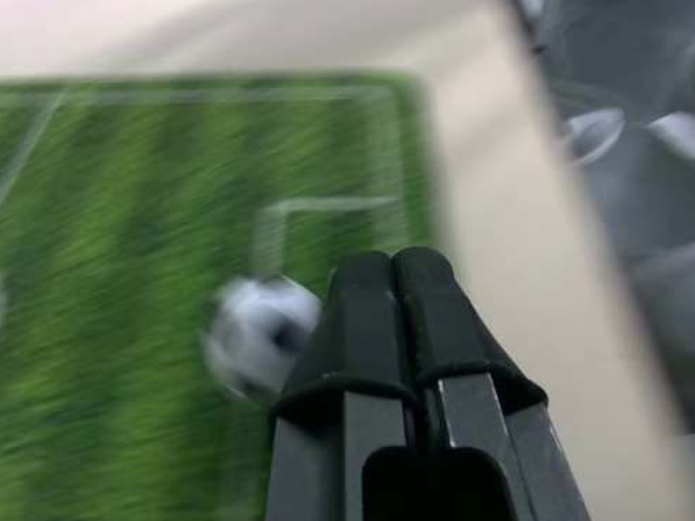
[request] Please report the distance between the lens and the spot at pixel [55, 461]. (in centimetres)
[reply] 10.9
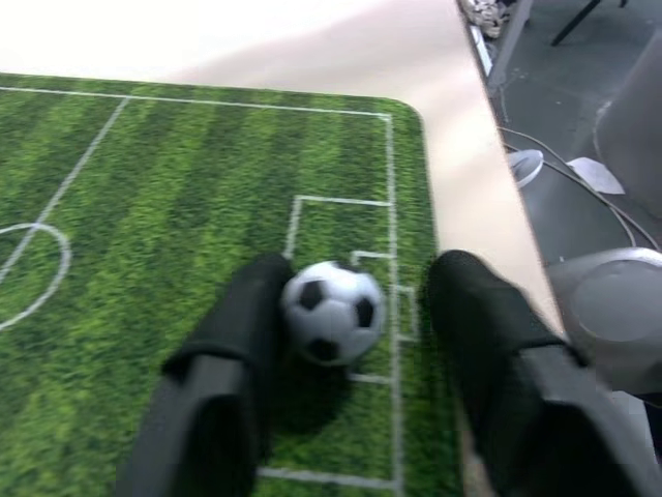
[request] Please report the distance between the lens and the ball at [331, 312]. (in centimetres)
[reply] 8.6
